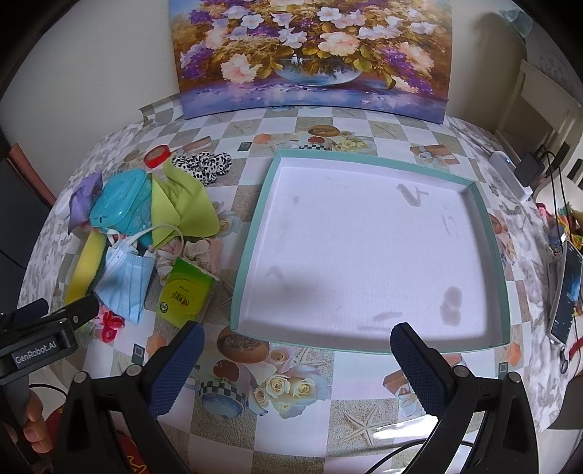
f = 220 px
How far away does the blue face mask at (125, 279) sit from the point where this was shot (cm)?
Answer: 19.6 cm
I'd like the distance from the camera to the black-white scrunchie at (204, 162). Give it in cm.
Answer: 28.2 cm
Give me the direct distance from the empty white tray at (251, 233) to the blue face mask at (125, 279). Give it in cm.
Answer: 15.4 cm
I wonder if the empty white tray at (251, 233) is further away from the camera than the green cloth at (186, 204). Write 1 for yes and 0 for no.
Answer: 0
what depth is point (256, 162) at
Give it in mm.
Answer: 311 mm
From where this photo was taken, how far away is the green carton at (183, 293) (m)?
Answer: 0.192 m
